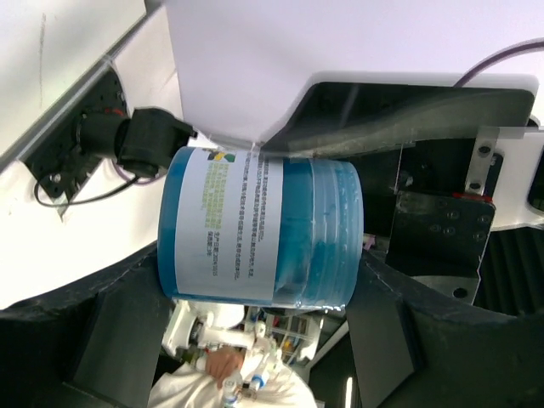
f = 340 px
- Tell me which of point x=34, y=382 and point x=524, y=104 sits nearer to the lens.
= point x=34, y=382
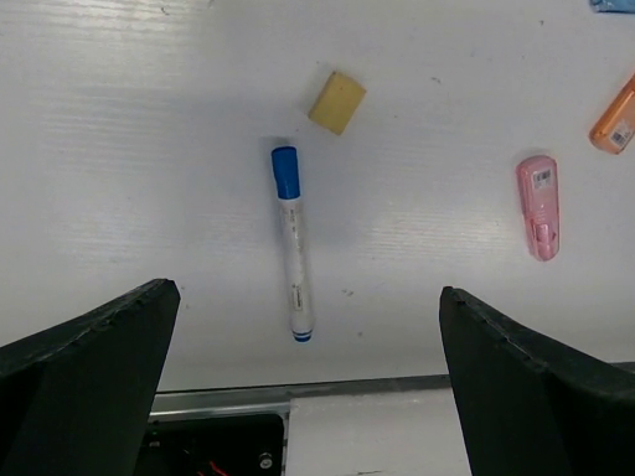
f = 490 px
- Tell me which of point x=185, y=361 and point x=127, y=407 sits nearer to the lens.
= point x=127, y=407
